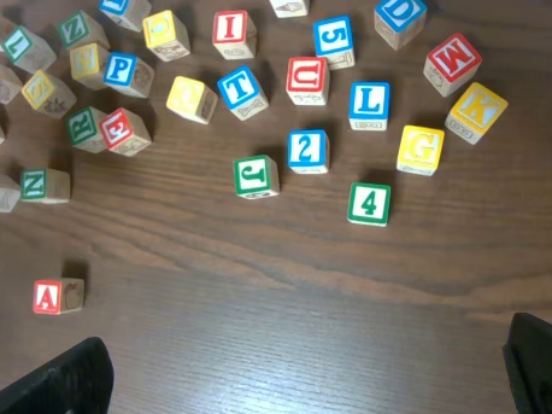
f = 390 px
Q: wrist cam: the block at (480, 108) above or below the jaws' center line, how far
A) 0.024 m up B) 0.024 m down
A: A
Q: How far do I need to slide sideways to line up with the block at (480, 108)?
A) 0.136 m right B) 0.136 m left
A: A
Q: Advance the TCP 0.3 m along its approach direction: would it remain short of the block at (480, 108)?
A) No B) Yes
A: A
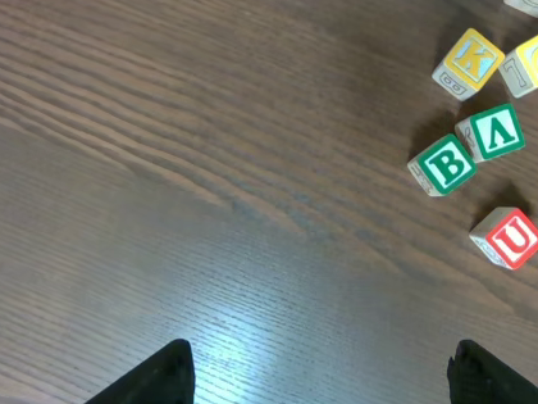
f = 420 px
Q: wrist cam: the block at (474, 58) above or below the jaws' center line, how far
A) 0.047 m down B) 0.047 m up
A: B
Q: How far do I need to slide sideways to line up with the cube at (509, 237)?
A) 0.124 m left B) 0.124 m right
A: B
Q: Advance the TCP 0.32 m along its approach direction: would it remain short of the cube at (509, 237)?
A) No B) Yes
A: A
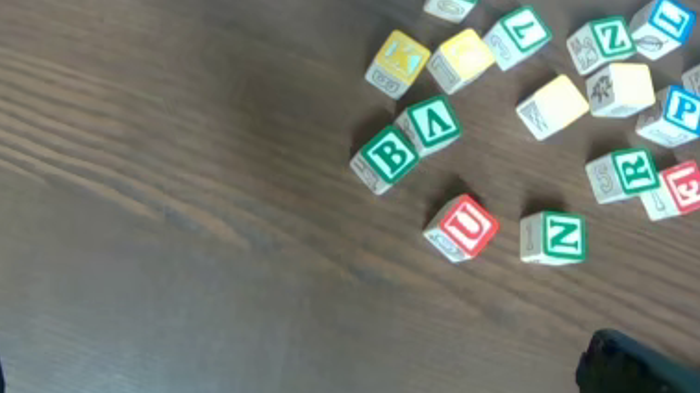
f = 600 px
Q: How far do I need to slide sideways to line up with the block at (554, 106)?
A) 0.183 m right B) 0.183 m left
A: A
Q: Advance the TCP 0.4 m along its approach direction: would it remain short of the block at (554, 106)?
A) Yes B) No
A: B
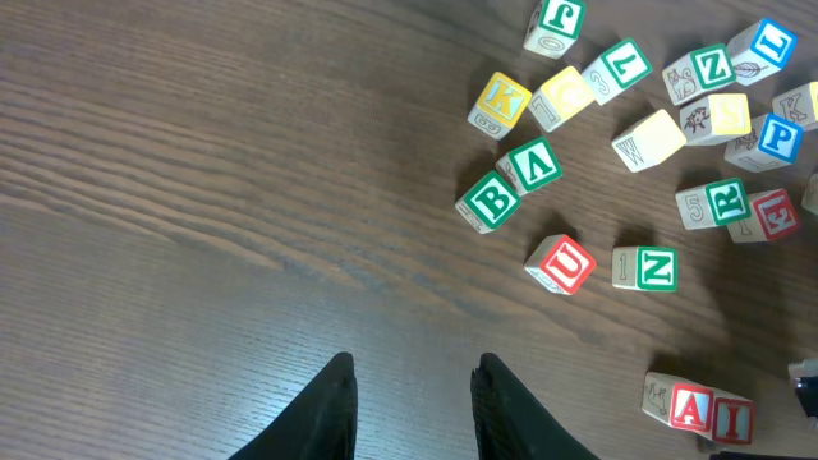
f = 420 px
Q: How far do I need to slide sideways to line up with the cube at (762, 46)?
A) 0.258 m left B) 0.258 m right
A: B
Q: Advance the TCP 0.1 m along its approach direction: would it remain short of the block at (504, 100)?
A) Yes B) No
A: A
